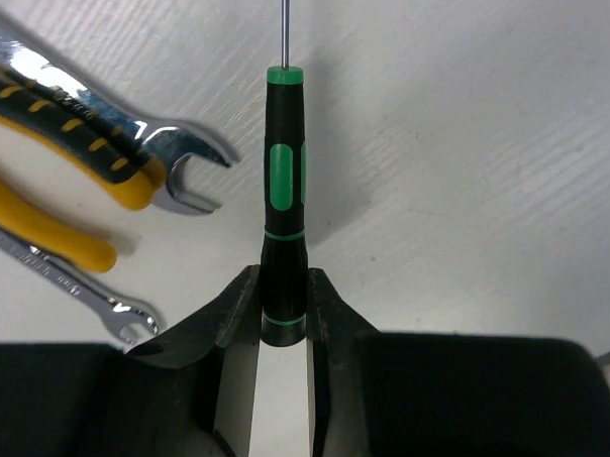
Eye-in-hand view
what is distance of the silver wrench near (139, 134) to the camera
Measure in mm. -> 132
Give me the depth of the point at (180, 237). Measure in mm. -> 158
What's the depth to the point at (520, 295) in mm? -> 172
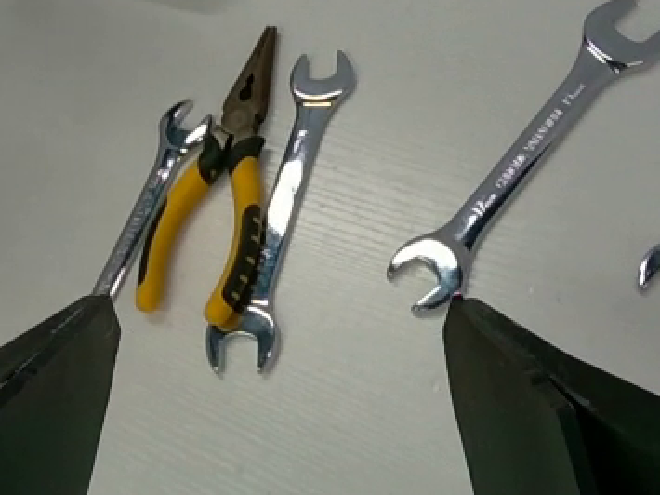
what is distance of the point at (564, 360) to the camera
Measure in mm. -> 108
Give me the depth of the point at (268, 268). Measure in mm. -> 347
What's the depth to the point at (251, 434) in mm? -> 327
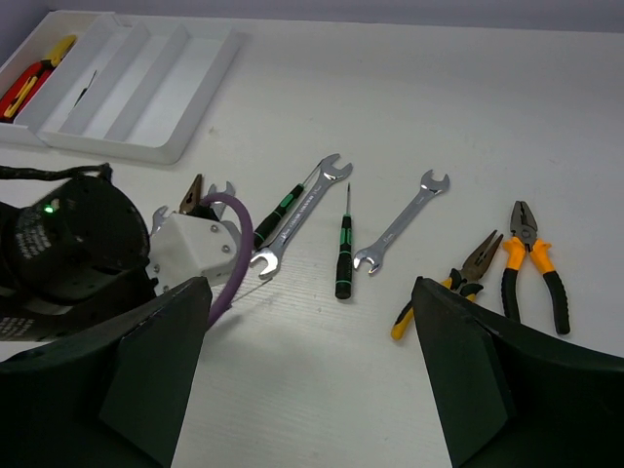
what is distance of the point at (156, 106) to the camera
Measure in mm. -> 575
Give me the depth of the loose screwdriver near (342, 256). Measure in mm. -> 405
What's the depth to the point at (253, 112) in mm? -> 544
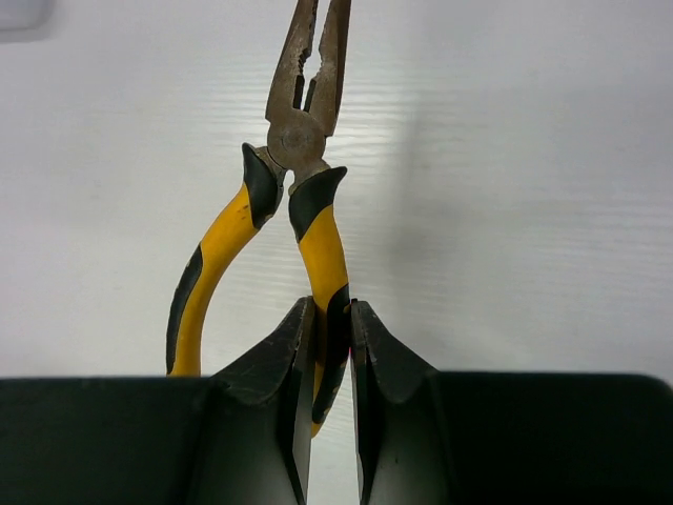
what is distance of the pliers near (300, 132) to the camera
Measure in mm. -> 127
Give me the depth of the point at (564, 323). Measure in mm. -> 166
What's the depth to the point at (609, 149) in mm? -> 159
